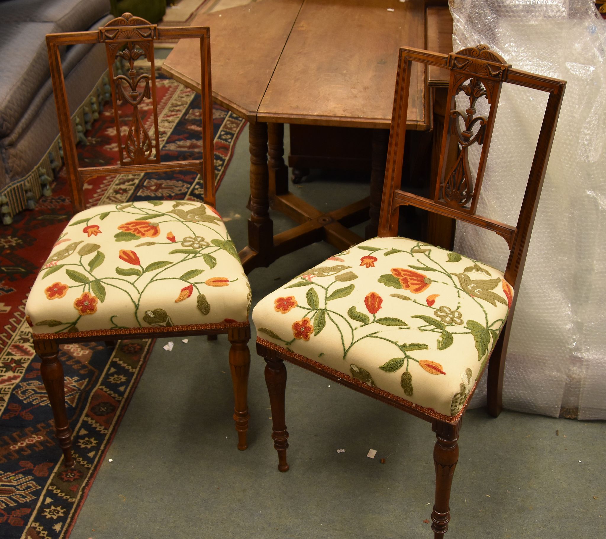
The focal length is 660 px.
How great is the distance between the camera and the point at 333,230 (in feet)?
7.64

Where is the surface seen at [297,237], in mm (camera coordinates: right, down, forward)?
(-18, -111, 2303)

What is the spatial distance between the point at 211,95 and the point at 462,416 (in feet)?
3.28

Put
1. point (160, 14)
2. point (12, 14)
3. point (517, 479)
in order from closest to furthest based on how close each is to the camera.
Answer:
point (517, 479) → point (12, 14) → point (160, 14)

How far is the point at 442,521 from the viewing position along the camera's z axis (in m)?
1.37

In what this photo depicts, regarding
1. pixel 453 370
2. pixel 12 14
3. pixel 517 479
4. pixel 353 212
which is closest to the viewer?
pixel 453 370

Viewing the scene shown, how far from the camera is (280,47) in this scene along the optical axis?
6.72ft

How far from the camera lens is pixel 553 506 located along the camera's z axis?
155cm

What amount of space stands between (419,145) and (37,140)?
60.1 inches

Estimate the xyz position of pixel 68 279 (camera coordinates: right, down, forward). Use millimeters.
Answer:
(-520, 23, 1455)

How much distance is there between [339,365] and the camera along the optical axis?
4.32 feet

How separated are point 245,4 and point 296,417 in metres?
1.49

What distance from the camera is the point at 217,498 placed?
1.57 metres

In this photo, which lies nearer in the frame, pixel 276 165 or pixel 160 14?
pixel 276 165

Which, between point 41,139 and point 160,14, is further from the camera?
point 160,14

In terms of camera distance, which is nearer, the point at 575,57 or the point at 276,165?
the point at 575,57

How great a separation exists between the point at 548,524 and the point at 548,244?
26.8 inches

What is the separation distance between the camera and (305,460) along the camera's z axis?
1.67m

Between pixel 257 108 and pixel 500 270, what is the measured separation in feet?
2.53

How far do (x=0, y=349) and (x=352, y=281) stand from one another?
3.91ft

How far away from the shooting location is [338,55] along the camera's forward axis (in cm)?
198

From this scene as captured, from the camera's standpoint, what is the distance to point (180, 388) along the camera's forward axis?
6.16 feet

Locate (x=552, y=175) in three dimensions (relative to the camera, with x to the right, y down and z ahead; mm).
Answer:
(633, -239, 1663)
